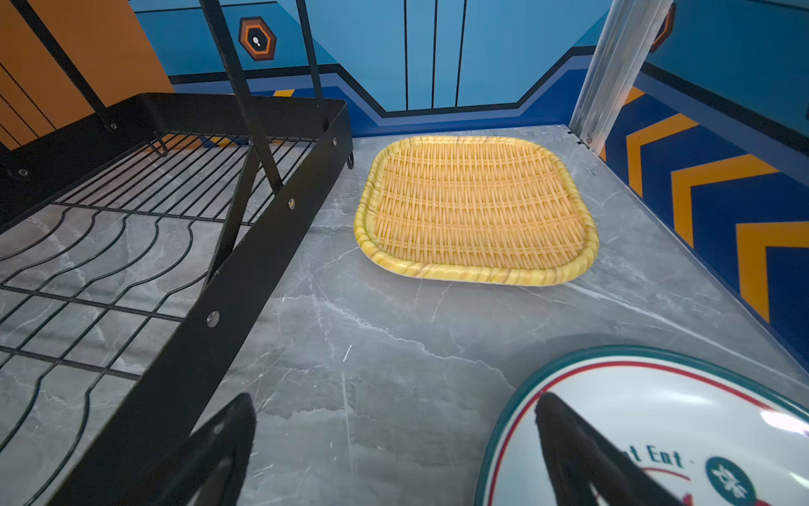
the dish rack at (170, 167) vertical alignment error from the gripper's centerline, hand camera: Up 1.0 centimeters.
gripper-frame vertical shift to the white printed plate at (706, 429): Down 5.9 centimeters.
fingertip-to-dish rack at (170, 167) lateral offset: Left 29.7 centimeters.
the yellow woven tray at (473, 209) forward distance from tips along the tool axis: 20.5 centimeters.
